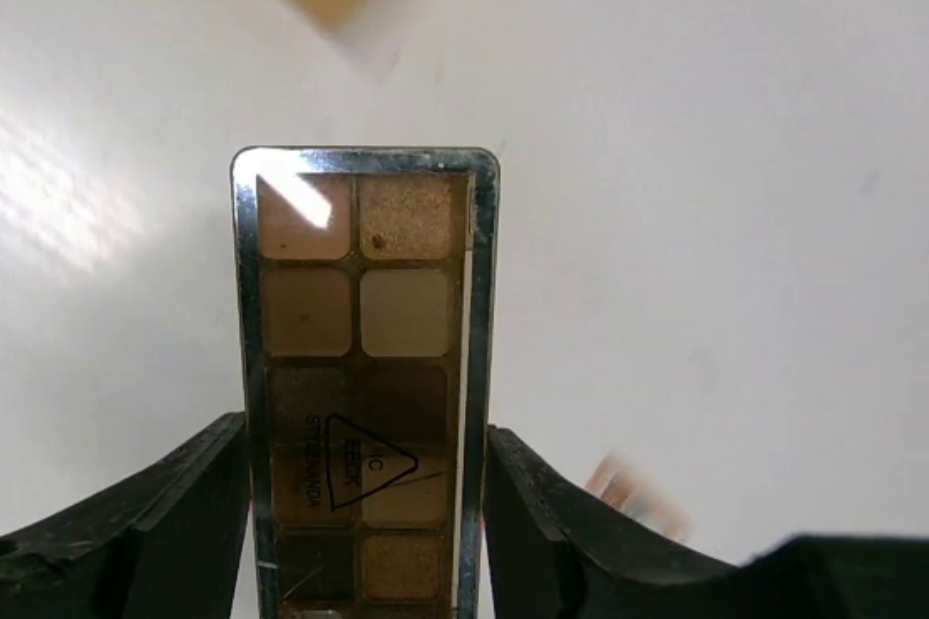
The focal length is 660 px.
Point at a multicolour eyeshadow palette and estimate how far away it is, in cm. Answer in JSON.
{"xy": [365, 245], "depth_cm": 12.7}
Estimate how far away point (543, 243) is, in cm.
32.0
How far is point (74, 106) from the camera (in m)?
0.243
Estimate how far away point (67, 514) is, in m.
0.090
